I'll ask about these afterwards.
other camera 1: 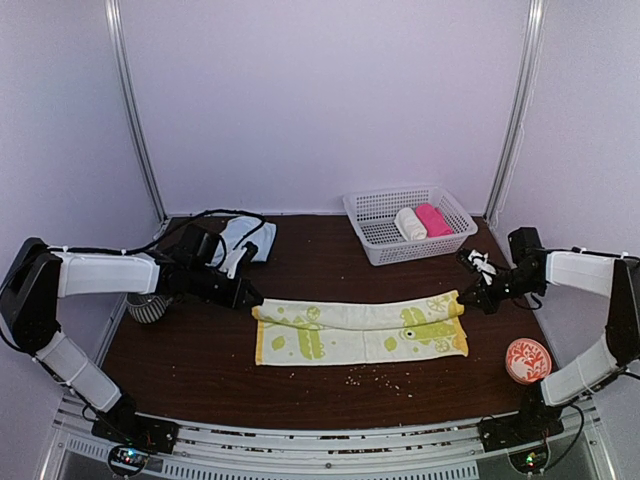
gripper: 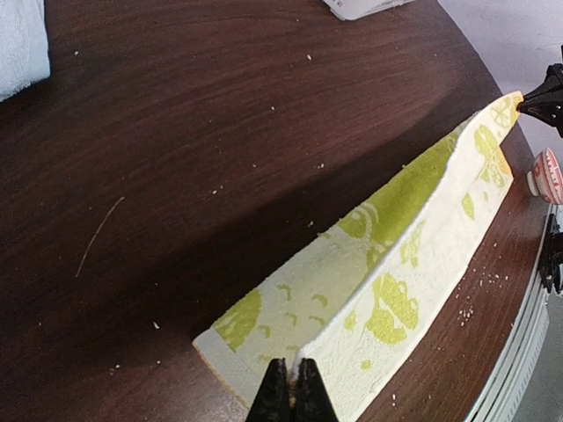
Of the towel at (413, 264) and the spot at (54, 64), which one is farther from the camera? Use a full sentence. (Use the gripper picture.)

Comparing the towel at (413, 264) and the spot at (54, 64), the more distant object is the towel at (413, 264).

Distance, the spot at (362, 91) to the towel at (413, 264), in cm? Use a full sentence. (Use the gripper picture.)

The towel at (413, 264) lies at a distance from the spot at (362, 91) of about 17.0 centimetres.

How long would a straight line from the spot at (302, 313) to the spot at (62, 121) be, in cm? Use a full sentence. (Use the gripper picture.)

The actual distance between the spot at (302, 313) and the spot at (62, 121) is close to 19.5 centimetres.

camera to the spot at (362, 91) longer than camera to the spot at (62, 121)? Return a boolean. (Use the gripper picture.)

true

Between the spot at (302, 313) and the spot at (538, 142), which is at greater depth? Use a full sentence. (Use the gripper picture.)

Between the spot at (302, 313) and the spot at (538, 142), the greater distance from the camera belongs to the spot at (538, 142).

